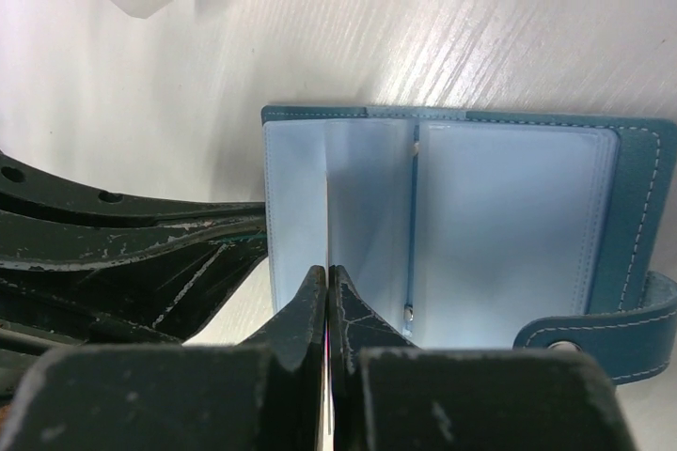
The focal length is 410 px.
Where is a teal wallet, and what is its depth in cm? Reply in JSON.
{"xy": [481, 211], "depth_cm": 14.4}
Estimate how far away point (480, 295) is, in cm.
15.4
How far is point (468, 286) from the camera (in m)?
0.156
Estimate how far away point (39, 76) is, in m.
0.317
